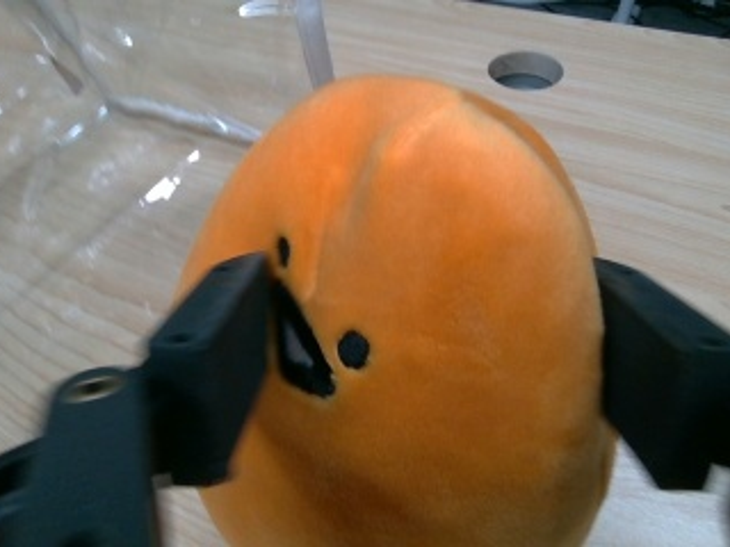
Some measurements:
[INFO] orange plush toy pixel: (409, 308)
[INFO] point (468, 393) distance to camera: 77 millimetres
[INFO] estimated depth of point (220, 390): 70 millimetres
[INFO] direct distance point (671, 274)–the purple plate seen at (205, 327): not visible
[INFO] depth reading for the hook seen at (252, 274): not in the image
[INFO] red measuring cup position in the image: not found
